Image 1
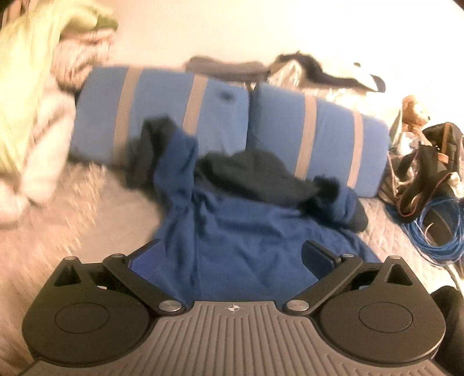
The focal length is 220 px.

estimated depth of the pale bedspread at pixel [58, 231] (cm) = 37
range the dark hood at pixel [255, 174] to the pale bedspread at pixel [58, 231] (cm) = 54
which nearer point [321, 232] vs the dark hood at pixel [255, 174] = point [321, 232]
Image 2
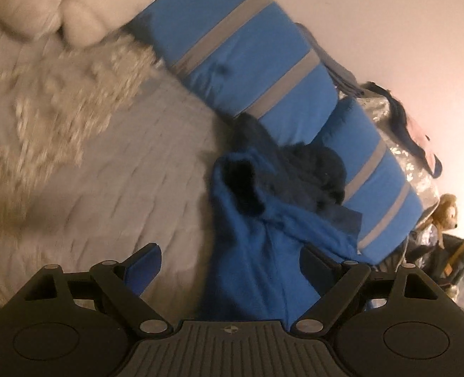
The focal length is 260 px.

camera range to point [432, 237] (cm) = 87
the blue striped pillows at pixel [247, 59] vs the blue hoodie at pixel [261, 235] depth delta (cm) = 18
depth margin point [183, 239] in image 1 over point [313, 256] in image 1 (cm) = 28
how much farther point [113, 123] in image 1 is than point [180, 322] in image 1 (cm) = 47
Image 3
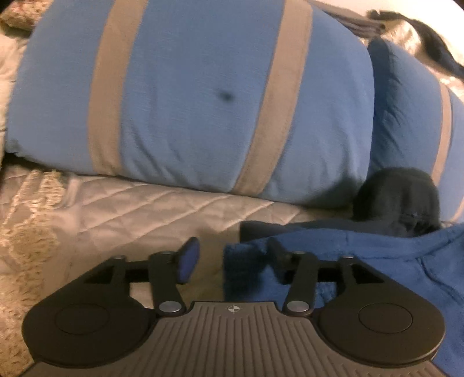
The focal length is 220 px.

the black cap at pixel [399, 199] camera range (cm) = 23
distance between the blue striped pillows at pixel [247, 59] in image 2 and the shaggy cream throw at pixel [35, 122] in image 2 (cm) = 46
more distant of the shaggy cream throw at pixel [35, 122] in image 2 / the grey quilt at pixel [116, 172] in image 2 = grey quilt
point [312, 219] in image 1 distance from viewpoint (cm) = 52
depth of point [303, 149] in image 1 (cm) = 65
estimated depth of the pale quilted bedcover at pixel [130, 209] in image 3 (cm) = 23
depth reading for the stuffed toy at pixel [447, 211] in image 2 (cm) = 98
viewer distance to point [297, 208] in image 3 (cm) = 30
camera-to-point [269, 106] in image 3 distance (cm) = 22
